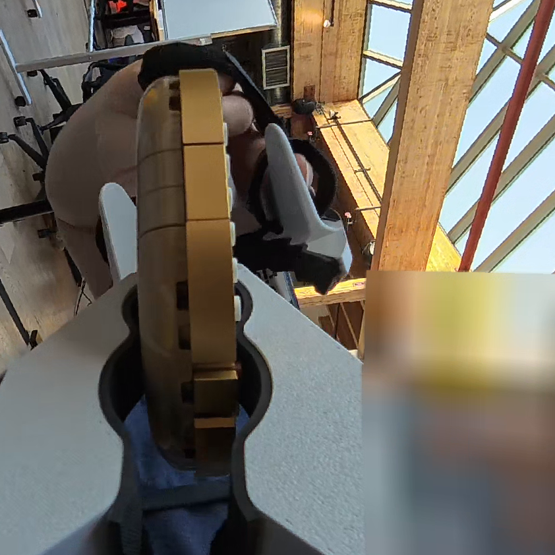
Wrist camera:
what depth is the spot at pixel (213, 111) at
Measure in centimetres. Approximately 10.5cm.
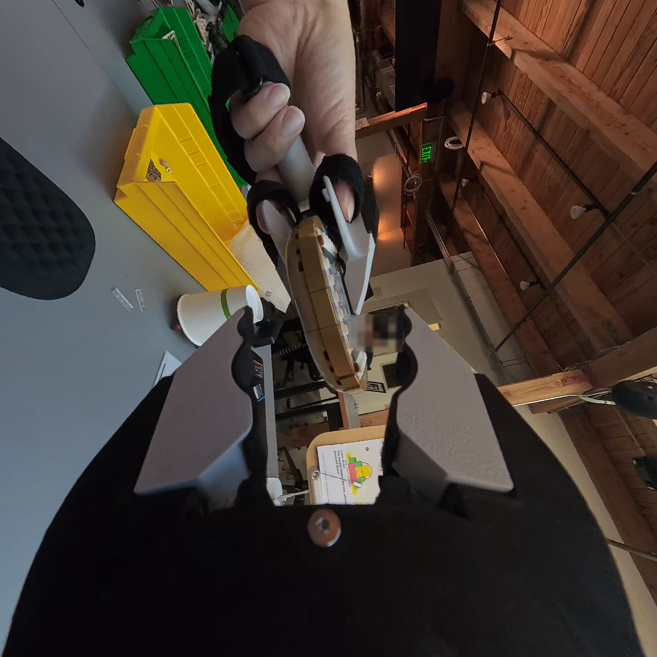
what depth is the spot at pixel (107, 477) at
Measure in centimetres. Approximately 6.1cm.
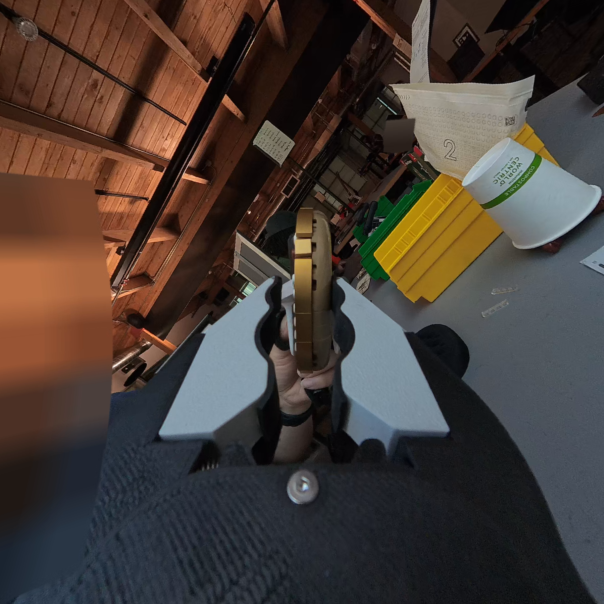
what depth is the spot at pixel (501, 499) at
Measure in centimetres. Approximately 5.1cm.
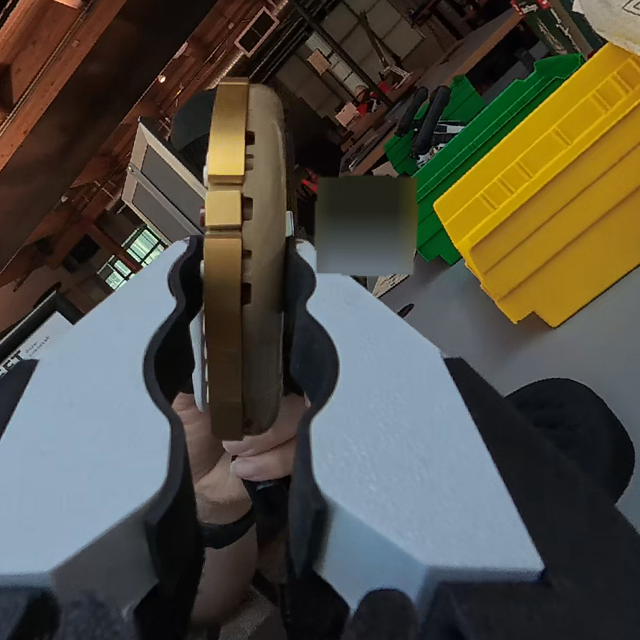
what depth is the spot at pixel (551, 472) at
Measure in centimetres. Approximately 8.0cm.
